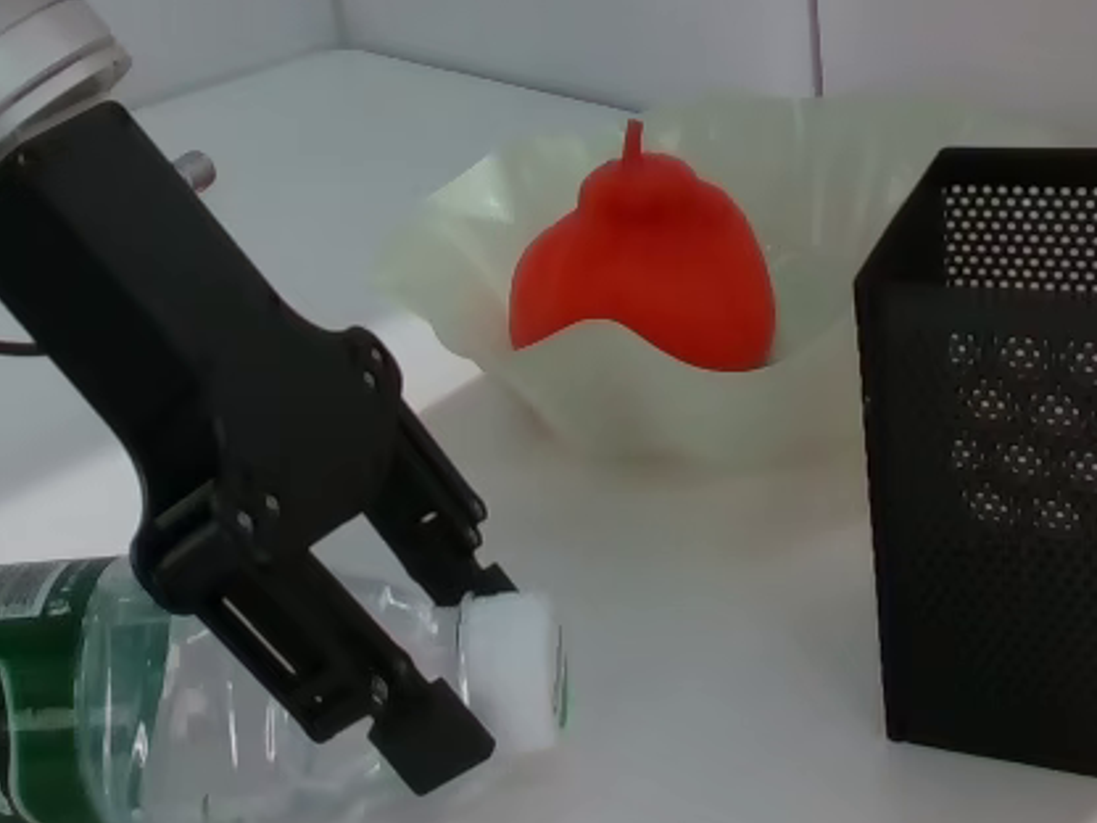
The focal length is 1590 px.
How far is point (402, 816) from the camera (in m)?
0.351
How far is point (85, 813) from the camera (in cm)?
32.3
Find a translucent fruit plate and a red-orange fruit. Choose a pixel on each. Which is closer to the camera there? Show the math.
Translucent fruit plate: pixel (475, 241), depth ~ 55.1 cm
Red-orange fruit: pixel (642, 262), depth ~ 48.3 cm
Depths: 48.3 < 55.1
Answer: red-orange fruit
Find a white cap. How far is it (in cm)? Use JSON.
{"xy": [520, 660], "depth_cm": 33.3}
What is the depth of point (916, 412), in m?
0.308
